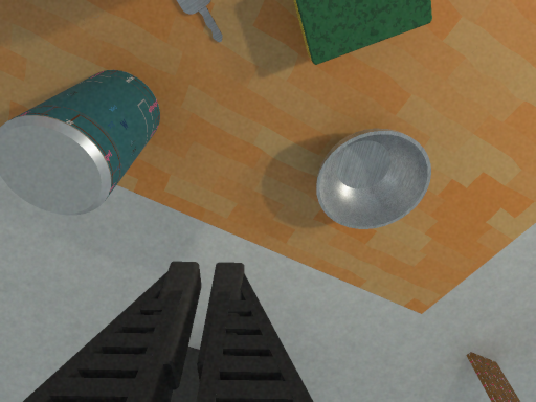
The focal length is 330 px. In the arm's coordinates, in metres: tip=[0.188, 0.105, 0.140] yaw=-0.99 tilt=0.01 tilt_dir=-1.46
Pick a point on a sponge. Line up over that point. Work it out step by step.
Sponge: pixel (356, 23)
Going straight down, the gripper lands at: (245, 81)
Offset right in the image ≈ 0.079 m
Offset up in the image ≈ 0.049 m
Image right, in the arm's axes = (cos(yaw), sin(yaw)) = (cos(-0.99), sin(-0.99)) = (0.549, -0.836)
Image up, in the arm's axes = (-sin(yaw), cos(yaw)) = (0.836, 0.549)
Move = offset right * image right + offset up * image up = 0.079 * (0.549, -0.836) + 0.049 * (0.836, 0.549) = (0.084, -0.039) m
New position = tip + move = (0.188, 0.105) + (0.084, -0.039) = (0.272, 0.066) m
Distance to move = sqrt(0.084^2 + (-0.039)^2) = 0.093 m
Lined up before moving (within 0.02 m)? 0.093 >= 0.02, so no
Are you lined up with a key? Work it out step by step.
Key: pixel (204, 12)
Going straight down, the gripper lands at: (245, 81)
Offset right in the image ≈ -0.031 m
Offset up in the image ≈ 0.051 m
Image right, in the arm's axes = (cos(yaw), sin(yaw)) = (cos(-0.99), sin(-0.99)) = (0.549, -0.836)
Image up, in the arm's axes = (-sin(yaw), cos(yaw)) = (0.836, 0.549)
Move = offset right * image right + offset up * image up = -0.031 * (0.549, -0.836) + 0.051 * (0.836, 0.549) = (0.026, 0.054) m
New position = tip + move = (0.188, 0.105) + (0.026, 0.054) = (0.214, 0.159) m
Distance to move = sqrt(0.026^2 + 0.054^2) = 0.060 m
Lined up (within 0.02 m)? 0.060 >= 0.02, so no
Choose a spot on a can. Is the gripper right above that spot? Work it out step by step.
Can: pixel (79, 142)
Going straight down, the gripper lands at: (245, 81)
Offset right in the image ≈ -0.086 m
Offset up in the image ≈ -0.006 m
Image right, in the arm's axes = (cos(yaw), sin(yaw)) = (cos(-0.99), sin(-0.99)) = (0.549, -0.836)
Image up, in the arm's axes = (-sin(yaw), cos(yaw)) = (0.836, 0.549)
Move = offset right * image right + offset up * image up = -0.086 * (0.549, -0.836) + (-0.006) * (0.836, 0.549) = (-0.052, 0.069) m
New position = tip + move = (0.188, 0.105) + (-0.052, 0.069) = (0.136, 0.174) m
Distance to move = sqrt((-0.052)^2 + 0.069^2) = 0.086 m
Lined up (within 0.02 m)? 0.086 >= 0.02, so no
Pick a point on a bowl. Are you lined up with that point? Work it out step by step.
Bowl: pixel (373, 178)
Going straight down, the gripper lands at: (245, 81)
Offset right in the image ≈ 0.126 m
Offset up in the image ≈ -0.090 m
Image right, in the arm's axes = (cos(yaw), sin(yaw)) = (cos(-0.99), sin(-0.99)) = (0.549, -0.836)
Image up, in the arm's axes = (-sin(yaw), cos(yaw)) = (0.836, 0.549)
Move = offset right * image right + offset up * image up = 0.126 * (0.549, -0.836) + (-0.090) * (0.836, 0.549) = (-0.006, -0.155) m
New position = tip + move = (0.188, 0.105) + (-0.006, -0.155) = (0.182, -0.050) m
Distance to move = sqrt((-0.006)^2 + (-0.155)^2) = 0.155 m
Lined up (within 0.02 m)? 0.155 >= 0.02, so no
